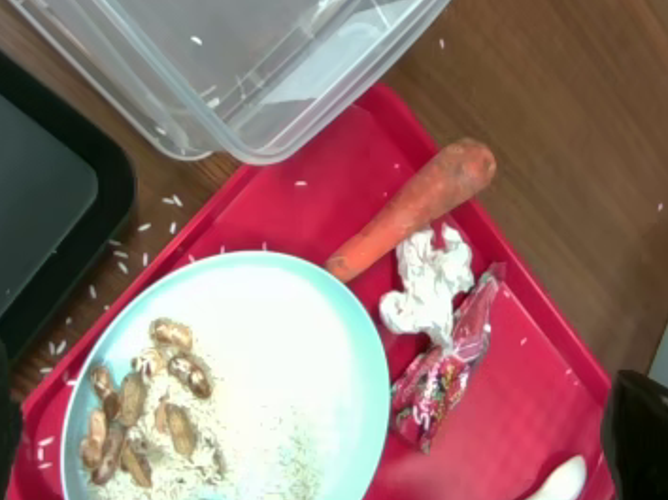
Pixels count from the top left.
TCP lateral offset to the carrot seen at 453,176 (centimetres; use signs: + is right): 8.4
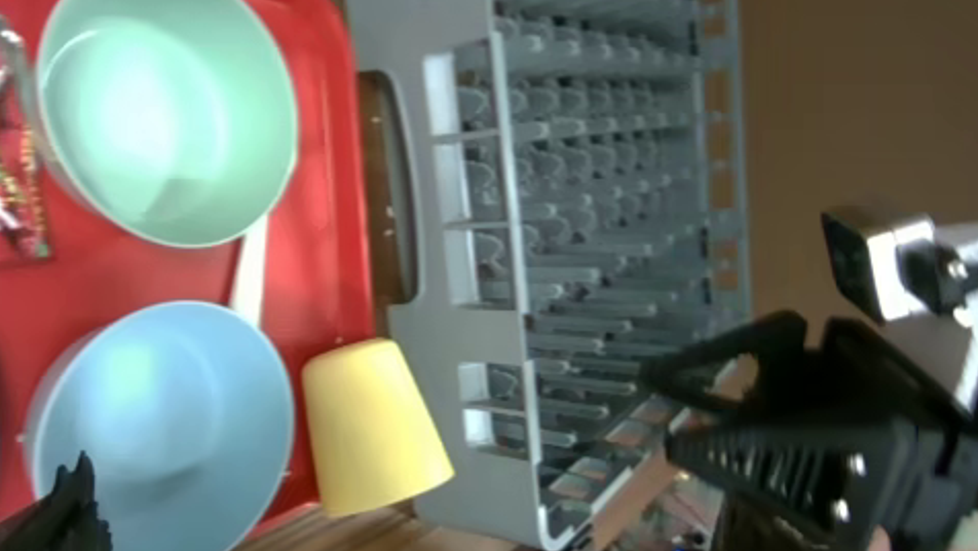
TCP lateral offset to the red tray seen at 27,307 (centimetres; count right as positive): -15.9
